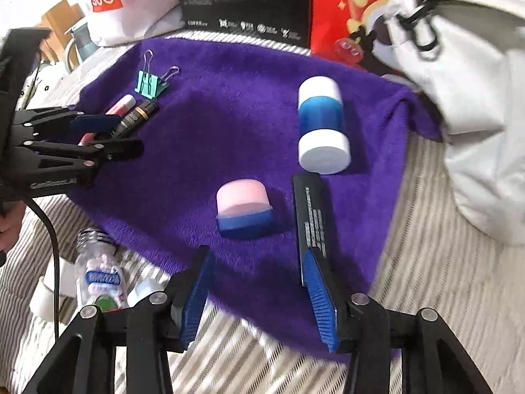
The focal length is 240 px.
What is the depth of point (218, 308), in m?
0.142
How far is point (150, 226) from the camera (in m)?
0.168
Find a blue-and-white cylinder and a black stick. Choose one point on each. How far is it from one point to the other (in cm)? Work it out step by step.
Blue-and-white cylinder: pixel (323, 127), depth ≈ 15.5 cm
Black stick: pixel (309, 218), depth ≈ 15.0 cm
Difference across the image ≈ 6.1 cm
Depth difference = 15.5 − 15.0 = 0.5 cm
Total distance = √(difference across the image² + depth difference²) = √(6.1² + 0.5²) = 6.1 cm
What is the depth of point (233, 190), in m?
0.155
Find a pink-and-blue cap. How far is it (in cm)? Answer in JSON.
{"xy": [244, 208], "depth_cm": 14.7}
